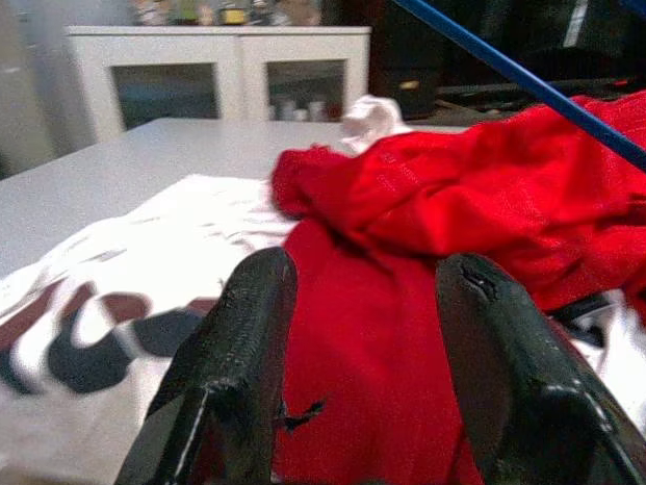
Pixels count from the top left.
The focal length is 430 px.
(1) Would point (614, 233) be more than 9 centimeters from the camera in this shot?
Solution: Yes
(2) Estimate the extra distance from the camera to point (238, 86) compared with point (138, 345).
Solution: Roughly 89.7 centimeters
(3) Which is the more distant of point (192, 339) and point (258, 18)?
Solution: Point (258, 18)
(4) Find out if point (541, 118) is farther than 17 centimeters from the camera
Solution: Yes
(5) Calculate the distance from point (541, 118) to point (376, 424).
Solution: Roughly 21.1 centimeters
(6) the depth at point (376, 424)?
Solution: Roughly 19.5 centimeters
